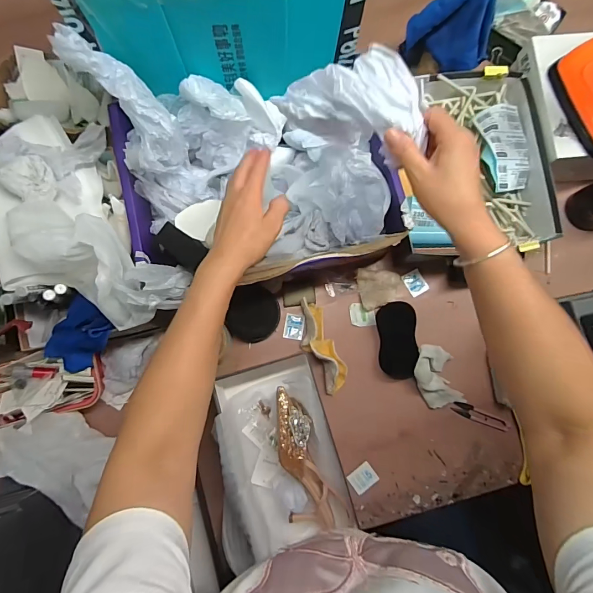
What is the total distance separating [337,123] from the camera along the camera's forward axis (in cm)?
42.8

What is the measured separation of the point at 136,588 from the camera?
246 mm

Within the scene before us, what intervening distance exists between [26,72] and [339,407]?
2.567 ft

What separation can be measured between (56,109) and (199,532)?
28.60 inches

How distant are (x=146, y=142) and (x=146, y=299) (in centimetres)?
20.4

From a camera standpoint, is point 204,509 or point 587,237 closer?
point 204,509

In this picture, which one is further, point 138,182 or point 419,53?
point 419,53

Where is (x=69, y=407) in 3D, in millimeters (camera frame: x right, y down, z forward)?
(-357, 176, 580)

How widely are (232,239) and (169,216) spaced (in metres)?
0.198

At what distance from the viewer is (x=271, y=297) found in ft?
2.098

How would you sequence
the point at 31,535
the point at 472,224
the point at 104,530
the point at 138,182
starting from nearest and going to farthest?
the point at 104,530 < the point at 472,224 < the point at 31,535 < the point at 138,182

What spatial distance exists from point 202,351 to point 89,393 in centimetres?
34.2

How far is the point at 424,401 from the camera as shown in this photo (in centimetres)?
64.7

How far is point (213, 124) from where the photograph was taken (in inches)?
21.56

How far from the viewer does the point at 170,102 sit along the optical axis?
556 mm

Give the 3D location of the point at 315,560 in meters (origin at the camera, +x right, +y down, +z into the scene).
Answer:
(0.016, 0.223, 0.311)

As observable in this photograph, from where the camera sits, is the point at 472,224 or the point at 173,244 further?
the point at 173,244

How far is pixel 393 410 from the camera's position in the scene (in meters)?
0.661

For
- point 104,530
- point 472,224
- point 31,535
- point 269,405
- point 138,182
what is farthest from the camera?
point 269,405

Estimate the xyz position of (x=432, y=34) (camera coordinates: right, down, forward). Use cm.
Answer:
(23.2, -44.5, 62.7)

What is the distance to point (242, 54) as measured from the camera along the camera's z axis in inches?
19.49

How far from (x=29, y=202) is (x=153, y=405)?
0.391 metres

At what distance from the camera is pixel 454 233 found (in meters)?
0.347
